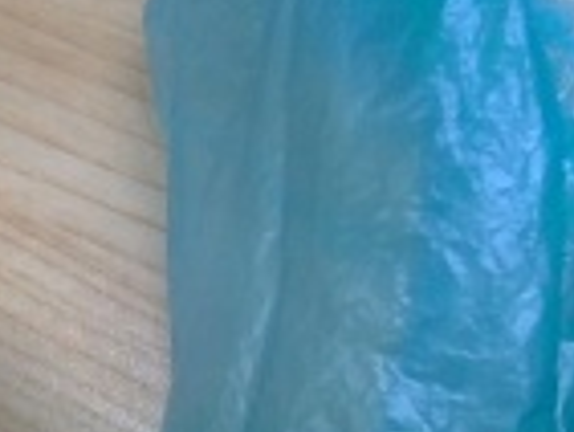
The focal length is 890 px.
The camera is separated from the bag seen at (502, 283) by 0.085 meters.
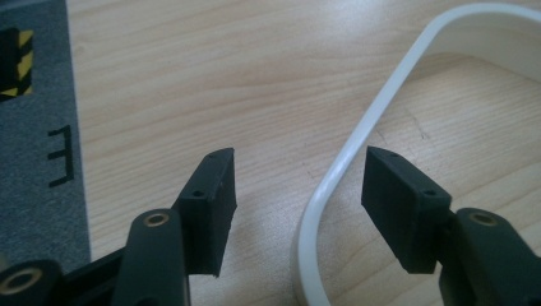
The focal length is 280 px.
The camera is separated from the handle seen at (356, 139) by 0.105 meters.
